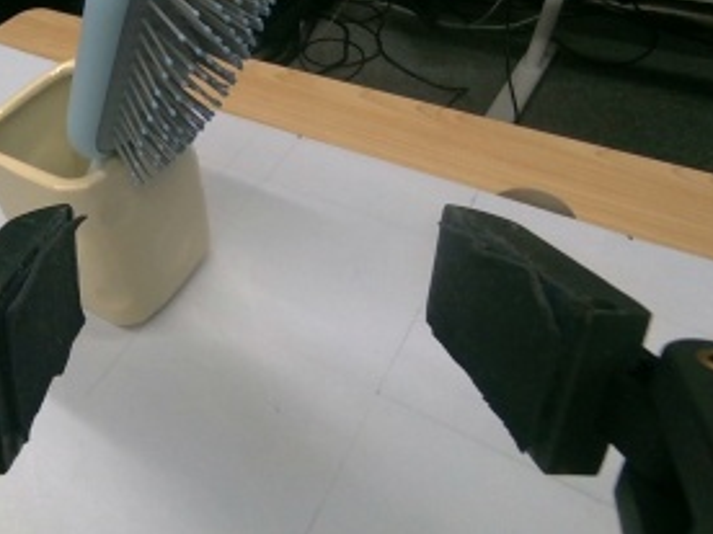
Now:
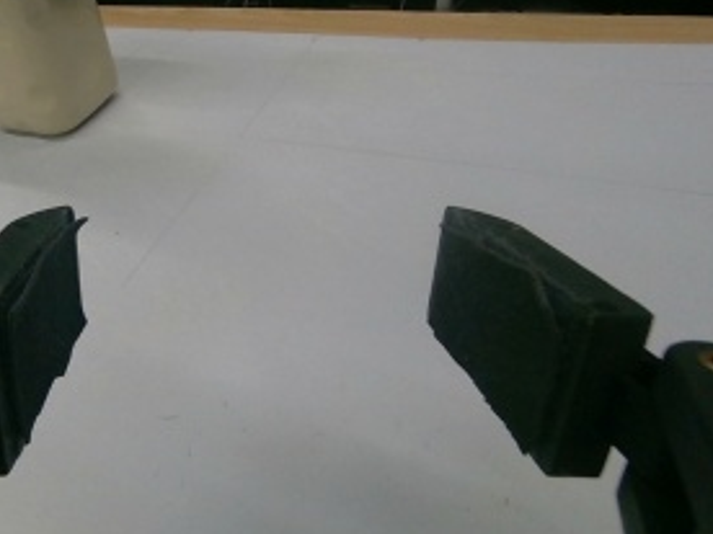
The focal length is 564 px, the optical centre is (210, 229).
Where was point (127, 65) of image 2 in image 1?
[219, 192]
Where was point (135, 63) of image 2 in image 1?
[229, 187]
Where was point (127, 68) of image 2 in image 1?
[219, 198]
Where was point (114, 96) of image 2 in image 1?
[204, 260]
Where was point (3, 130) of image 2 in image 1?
hidden
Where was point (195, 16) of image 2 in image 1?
[298, 89]
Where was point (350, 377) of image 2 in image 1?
out of view
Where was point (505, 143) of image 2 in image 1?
out of view
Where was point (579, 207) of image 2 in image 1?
out of view
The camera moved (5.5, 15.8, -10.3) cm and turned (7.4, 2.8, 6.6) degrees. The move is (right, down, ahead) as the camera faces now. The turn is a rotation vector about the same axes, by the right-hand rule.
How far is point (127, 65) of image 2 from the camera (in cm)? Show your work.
In image 1: (219, 192)
Lens distortion: small
Corrected for the turn = (219, 192) rotated by (-7.4, -2.8, -6.6) degrees = (191, 266)
Disparity in y = 266 − 65 = 201 px
Pixels from centre = 266 − 229 = 37 px
Depth = (focal length × move down − pixels from centre × move ahead) / disparity = (564 × 15.8 − 37 × (-10.3)) / 201 = (8911.2 − (-381.1)) / 201 = 9292.3 / 201 = 46.2 cm
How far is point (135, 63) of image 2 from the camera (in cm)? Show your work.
In image 1: (229, 187)
Lens distortion: small
Corrected for the turn = (229, 187) rotated by (-7.4, -2.8, -6.6) degrees = (201, 259)
Disparity in y = 259 − 63 = 196 px
Pixels from centre = 259 − 229 = 30 px
Depth = (focal length × move down − pixels from centre × move ahead) / disparity = (564 × 15.8 − 30 × (-10.3)) / 196 = (8911.2 − (-309)) / 196 = 9220.2 / 196 = 47.0 cm
